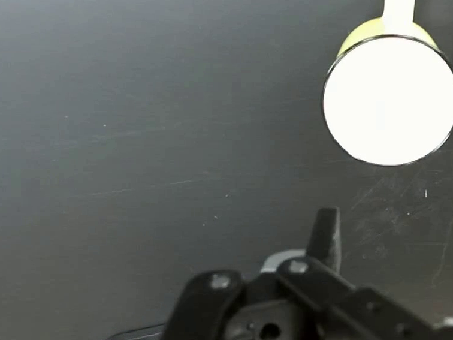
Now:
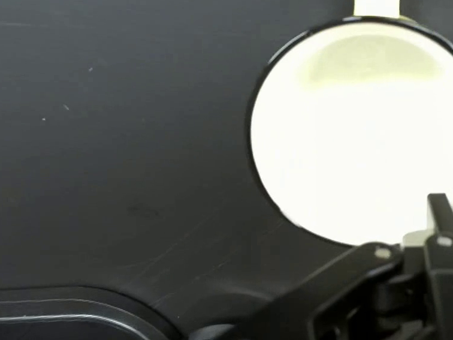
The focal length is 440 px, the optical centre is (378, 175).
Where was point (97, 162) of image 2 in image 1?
[235, 239]
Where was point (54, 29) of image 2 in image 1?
[205, 178]
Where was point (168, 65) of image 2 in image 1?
[268, 184]
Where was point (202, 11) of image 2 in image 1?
[282, 155]
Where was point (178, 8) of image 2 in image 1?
[269, 156]
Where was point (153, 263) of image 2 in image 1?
hidden
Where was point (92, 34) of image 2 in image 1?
[225, 177]
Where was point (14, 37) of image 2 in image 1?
[183, 186]
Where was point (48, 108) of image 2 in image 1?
[205, 217]
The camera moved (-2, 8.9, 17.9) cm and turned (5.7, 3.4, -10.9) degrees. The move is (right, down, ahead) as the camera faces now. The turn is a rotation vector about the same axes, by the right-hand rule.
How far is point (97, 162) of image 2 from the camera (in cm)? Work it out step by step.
Same point in image 1: (235, 239)
Lens distortion: small
Corrected for the turn = (235, 239) rotated by (-5.7, -3.4, 10.9) degrees = (189, 254)
Shift in x = 189 − 97 = 92 px
Pixels from centre = 189 − 378 = -189 px
Depth = (focal length × move right − pixels from centre × move ahead) ÷ shift = (440 × (-2) − (-189) × 17.9) ÷ 92 = (-880 − (-3383.1)) ÷ 92 = 2503.1 ÷ 92 = 27.2 cm
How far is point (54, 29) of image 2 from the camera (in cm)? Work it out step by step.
Same point in image 1: (205, 178)
Lens distortion: small
Corrected for the turn = (205, 178) rotated by (-5.7, -3.4, 10.9) degrees = (172, 186)
Shift in y = 186 − 29 = 157 px
Pixels from centre = 186 − 175 = 11 px
Depth = (focal length × move down − pixels from centre × move ahead) ÷ shift = (440 × 8.9 − 11 × 17.9) ÷ 157 = (3916 − 196.9) ÷ 157 = 3719.1 ÷ 157 = 23.7 cm
